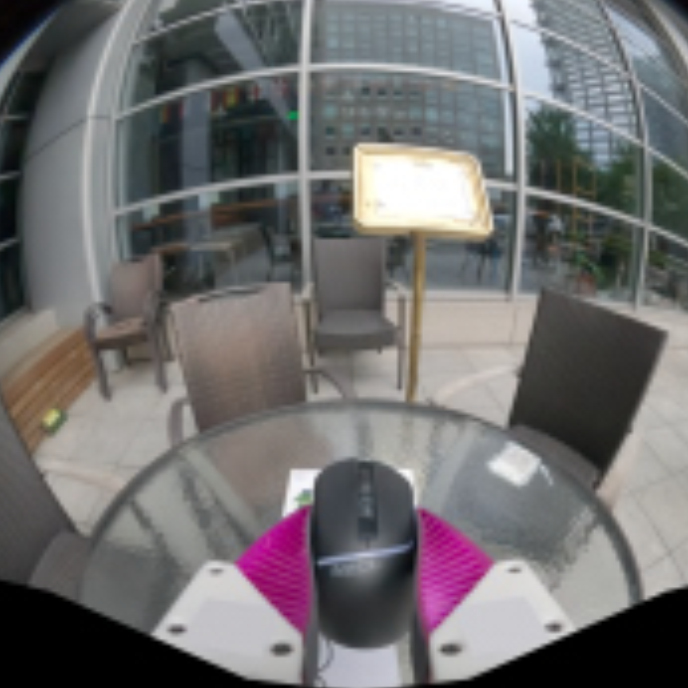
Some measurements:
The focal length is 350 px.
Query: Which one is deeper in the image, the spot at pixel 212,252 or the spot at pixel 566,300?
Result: spot at pixel 212,252
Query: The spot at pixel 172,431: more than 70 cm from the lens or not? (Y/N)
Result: Y
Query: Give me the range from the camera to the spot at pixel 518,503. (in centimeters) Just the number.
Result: 49.0
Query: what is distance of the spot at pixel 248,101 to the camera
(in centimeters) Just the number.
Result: 230.5
